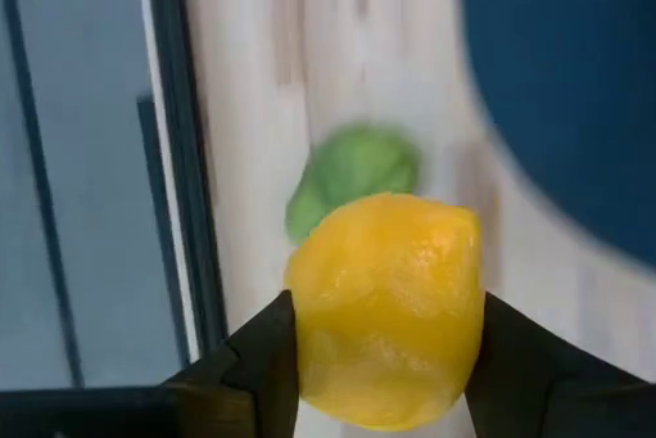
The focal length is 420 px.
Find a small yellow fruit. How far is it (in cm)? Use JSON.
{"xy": [383, 278], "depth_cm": 8.5}
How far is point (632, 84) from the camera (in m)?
0.24
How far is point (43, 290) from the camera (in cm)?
172.6
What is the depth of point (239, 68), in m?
0.33
